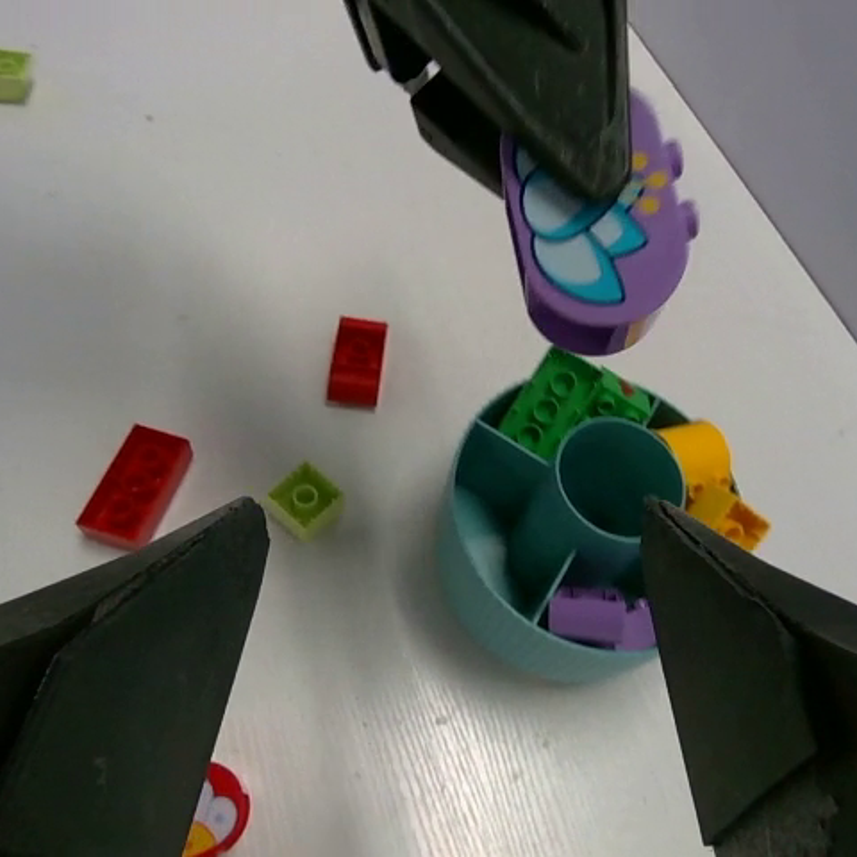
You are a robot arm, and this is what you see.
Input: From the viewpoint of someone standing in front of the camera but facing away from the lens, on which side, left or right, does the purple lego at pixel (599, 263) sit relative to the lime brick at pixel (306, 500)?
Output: right
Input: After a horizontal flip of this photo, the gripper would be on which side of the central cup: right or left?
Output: right
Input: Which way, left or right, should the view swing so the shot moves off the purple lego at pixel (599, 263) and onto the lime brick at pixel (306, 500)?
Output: left
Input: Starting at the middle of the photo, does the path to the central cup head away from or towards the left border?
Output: away from
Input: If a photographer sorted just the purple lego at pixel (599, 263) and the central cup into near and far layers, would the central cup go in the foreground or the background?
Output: the background
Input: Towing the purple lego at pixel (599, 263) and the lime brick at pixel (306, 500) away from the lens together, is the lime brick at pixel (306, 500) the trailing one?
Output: no
